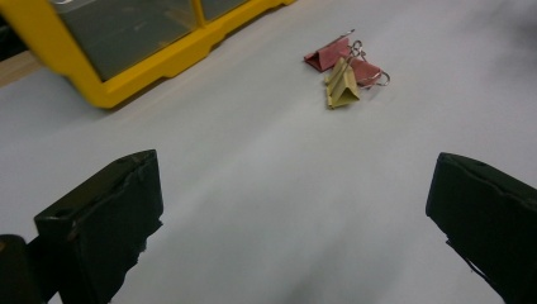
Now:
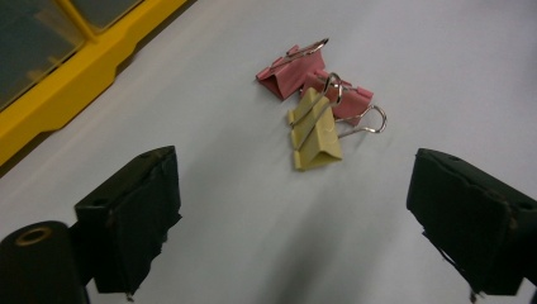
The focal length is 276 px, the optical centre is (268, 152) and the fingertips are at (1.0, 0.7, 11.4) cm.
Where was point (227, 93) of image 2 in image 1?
[283, 67]
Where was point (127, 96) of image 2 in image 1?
[216, 64]
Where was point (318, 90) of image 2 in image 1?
[346, 58]
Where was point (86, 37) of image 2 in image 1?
[199, 24]
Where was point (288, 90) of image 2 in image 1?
[325, 64]
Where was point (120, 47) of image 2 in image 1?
[217, 33]
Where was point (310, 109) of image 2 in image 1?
[340, 68]
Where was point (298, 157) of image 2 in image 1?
[330, 99]
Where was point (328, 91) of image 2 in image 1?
[352, 62]
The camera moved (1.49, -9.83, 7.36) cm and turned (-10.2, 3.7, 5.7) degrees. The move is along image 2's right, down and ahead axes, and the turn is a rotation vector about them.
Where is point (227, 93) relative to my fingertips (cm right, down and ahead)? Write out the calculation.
Same point in image 1: (283, 67)
Lens distortion: small
Without the rotation = (283, 67) rotated by (10.2, -3.7, -5.7) degrees = (254, 9)
Parallax in y = 9 - 93 = -84 px
Pixels from centre = 9 - 152 = -143 px
Depth = (focal length · move down - pixels from centre · move ahead) / parallax = (276 · (-9.83) - (-143) · 7.36) / (-84) = (-2713.08 - (-1052.48)) / (-84) = -1660.6 / (-84) = 19.8 cm
Right of the camera = (x - centre x) · depth / focal length = (227 - 268) · 19.8 / 276 = -2.9 cm
Down from the camera = (y - centre y) · depth / focal length = (93 - 152) · 19.8 / 276 = -4.2 cm
From the fingertips = (right, down, depth) - fingertips = (-2.9, -4.2, 19.8) - (1.0, 0.7, 11.4) = (-3.9, -4.9, 8.4) cm
Between the fingers? no
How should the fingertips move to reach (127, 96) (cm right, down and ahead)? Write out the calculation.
Same point in image 1: (216, 64)
Lens distortion: small
Without the rotation = (216, 64) rotated by (10.2, -3.7, -5.7) degrees = (181, 11)
Parallax in y = 11 - 96 = -85 px
Pixels from centre = 11 - 152 = -141 px
Depth = (focal length · move down - pixels from centre · move ahead) / parallax = (276 · (-9.83) - (-141) · 7.36) / (-85) = (-2713.08 - (-1037.76)) / (-85) = -1675.32 / (-85) = 19.7 cm
Right of the camera = (x - centre x) · depth / focal length = (127 - 268) · 19.7 / 276 = -10.1 cm
Down from the camera = (y - centre y) · depth / focal length = (96 - 152) · 19.7 / 276 = -4.0 cm
From the fingertips = (right, down, depth) - fingertips = (-10.1, -4.0, 19.7) - (1.0, 0.7, 11.4) = (-11.1, -4.7, 8.3) cm
Between the fingers? no
